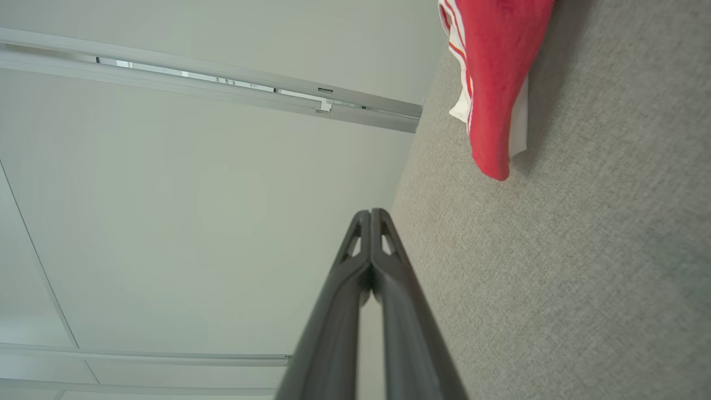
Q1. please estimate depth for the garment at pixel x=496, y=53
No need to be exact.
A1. ~15cm

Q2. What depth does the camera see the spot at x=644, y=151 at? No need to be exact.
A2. ~12cm

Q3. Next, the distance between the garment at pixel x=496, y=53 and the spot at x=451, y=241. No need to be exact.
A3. ~15cm

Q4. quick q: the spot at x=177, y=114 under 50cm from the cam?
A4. No

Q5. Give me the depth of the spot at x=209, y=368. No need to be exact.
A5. ~104cm

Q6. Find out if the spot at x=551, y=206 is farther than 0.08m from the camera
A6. Yes

